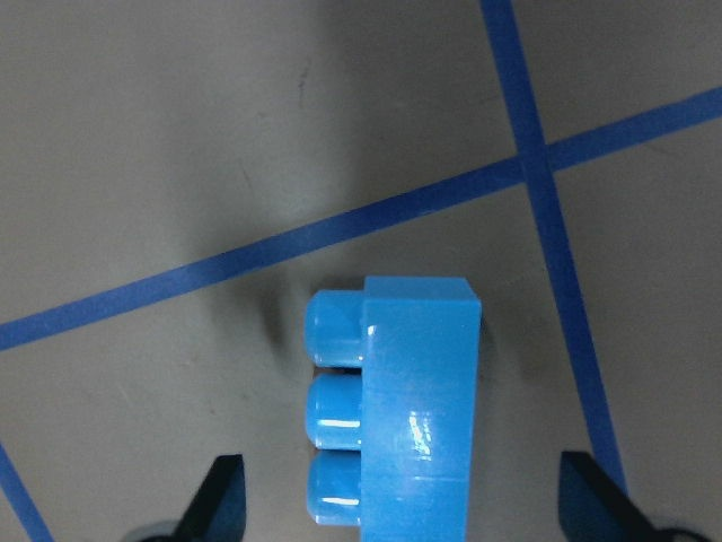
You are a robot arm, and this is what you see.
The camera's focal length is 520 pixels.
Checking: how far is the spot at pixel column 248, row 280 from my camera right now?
About 19.7 cm
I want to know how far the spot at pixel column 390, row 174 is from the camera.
About 18.7 cm
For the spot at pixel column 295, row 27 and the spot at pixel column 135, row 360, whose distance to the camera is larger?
The spot at pixel column 135, row 360
